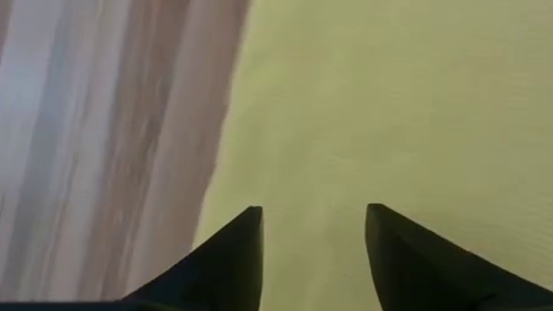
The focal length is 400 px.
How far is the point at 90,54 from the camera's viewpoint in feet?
0.67

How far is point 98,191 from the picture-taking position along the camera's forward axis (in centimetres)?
19.4

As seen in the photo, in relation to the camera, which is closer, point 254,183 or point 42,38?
point 254,183

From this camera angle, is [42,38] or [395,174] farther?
[42,38]

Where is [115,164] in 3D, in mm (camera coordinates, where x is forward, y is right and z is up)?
(190, -77, -4)

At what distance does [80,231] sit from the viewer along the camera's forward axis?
19.7 cm

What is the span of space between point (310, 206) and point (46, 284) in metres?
0.15

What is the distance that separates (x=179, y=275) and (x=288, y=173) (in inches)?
3.56

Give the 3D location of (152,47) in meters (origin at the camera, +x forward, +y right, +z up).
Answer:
(0.186, -0.058, 0.051)

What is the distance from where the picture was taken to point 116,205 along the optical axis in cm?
18.8

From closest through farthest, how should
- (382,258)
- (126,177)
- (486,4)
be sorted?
(382,258), (486,4), (126,177)

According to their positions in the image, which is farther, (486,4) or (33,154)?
(33,154)

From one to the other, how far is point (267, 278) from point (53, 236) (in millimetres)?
122

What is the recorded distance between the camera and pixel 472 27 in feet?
0.43

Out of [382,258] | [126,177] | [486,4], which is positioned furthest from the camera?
[126,177]

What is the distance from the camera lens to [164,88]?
0.18 m

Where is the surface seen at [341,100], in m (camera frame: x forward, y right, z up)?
(0.146, 0.024, 0.020)

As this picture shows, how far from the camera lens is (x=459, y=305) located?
6.1cm

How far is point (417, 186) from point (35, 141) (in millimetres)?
198

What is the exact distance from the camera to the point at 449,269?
0.07 m

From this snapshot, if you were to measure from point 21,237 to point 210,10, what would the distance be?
159 millimetres

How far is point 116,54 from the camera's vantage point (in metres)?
0.20

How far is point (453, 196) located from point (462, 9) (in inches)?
2.45
